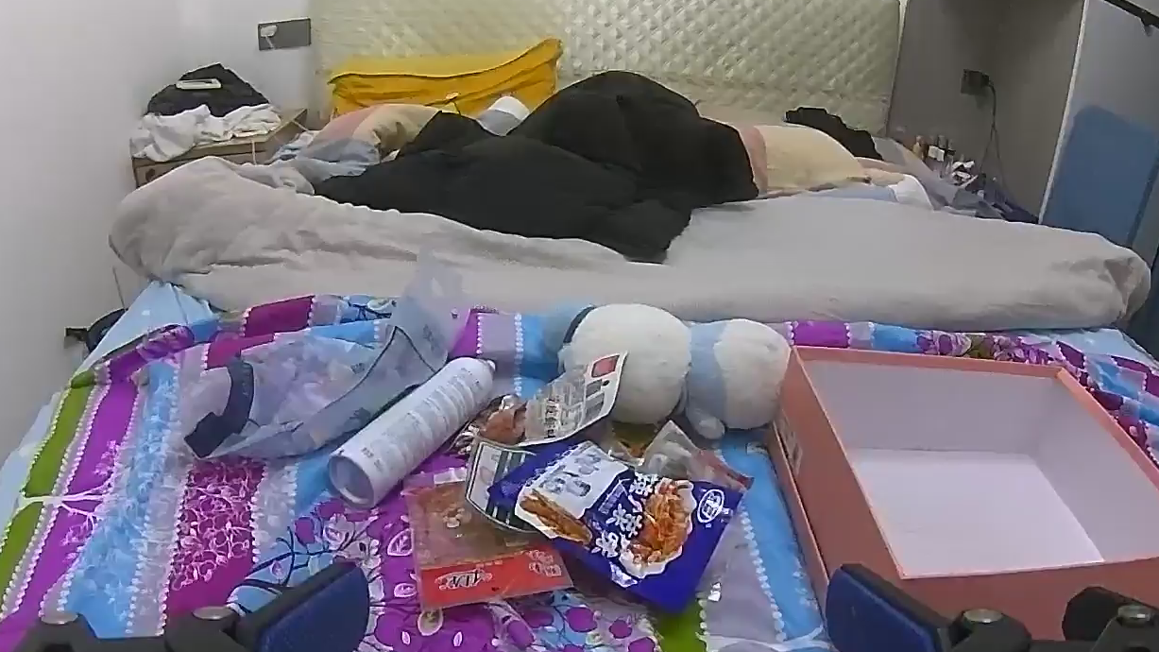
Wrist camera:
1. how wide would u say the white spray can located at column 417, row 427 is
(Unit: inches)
About 2.3 inches, judging by the image.
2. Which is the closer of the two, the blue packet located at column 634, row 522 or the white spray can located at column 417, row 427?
The blue packet is closest.
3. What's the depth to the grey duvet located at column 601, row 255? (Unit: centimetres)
Depth: 94.3 centimetres.
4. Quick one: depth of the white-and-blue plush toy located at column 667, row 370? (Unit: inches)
About 26.9 inches.
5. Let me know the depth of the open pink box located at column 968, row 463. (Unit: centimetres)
About 70.3 centimetres from the camera.
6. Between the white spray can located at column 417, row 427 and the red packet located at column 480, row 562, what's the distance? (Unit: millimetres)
My estimate is 168 millimetres.
